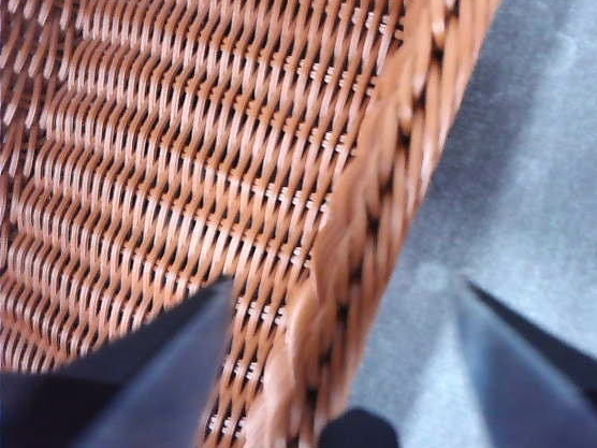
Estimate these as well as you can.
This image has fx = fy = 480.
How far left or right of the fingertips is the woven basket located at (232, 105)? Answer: 4.6 centimetres to the left
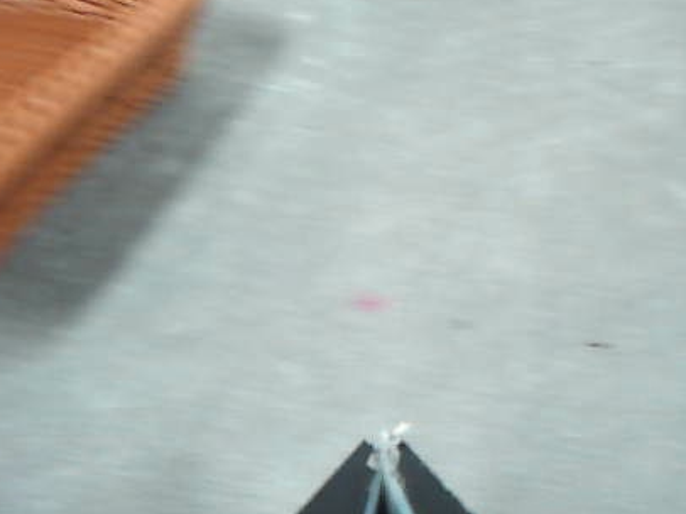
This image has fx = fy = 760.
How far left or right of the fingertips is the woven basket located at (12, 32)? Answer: 20.2 centimetres to the left
